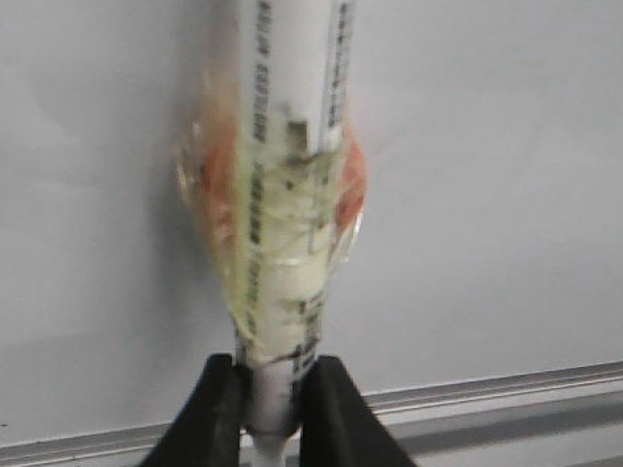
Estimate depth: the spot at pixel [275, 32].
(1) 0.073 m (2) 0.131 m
(1) 0.073 m
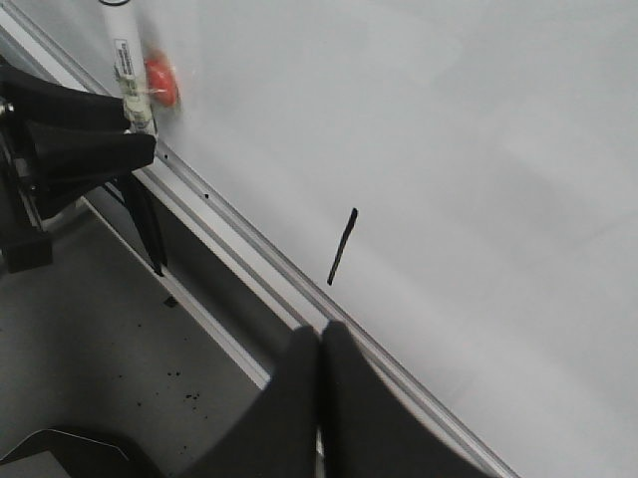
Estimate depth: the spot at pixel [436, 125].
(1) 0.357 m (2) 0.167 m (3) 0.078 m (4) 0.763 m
(2) 0.167 m
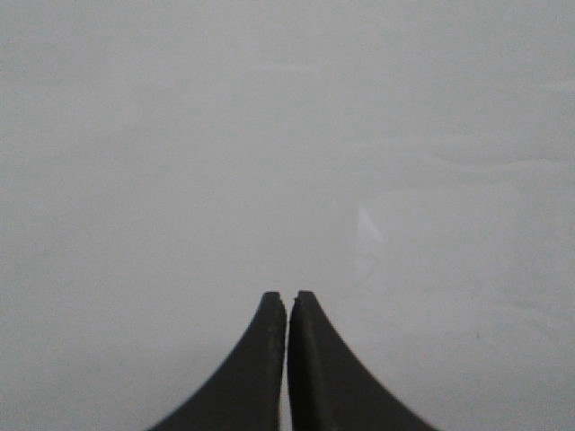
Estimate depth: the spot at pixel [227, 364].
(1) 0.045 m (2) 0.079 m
(2) 0.079 m
